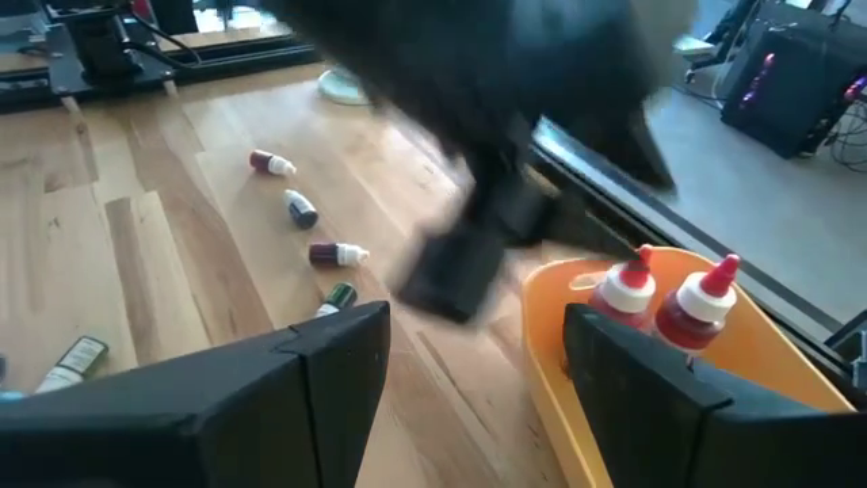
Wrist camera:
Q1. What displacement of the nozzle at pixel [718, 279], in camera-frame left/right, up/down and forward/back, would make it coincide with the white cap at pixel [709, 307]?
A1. 2 mm left, 16 mm down and 5 mm forward

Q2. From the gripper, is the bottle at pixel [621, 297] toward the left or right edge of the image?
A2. right

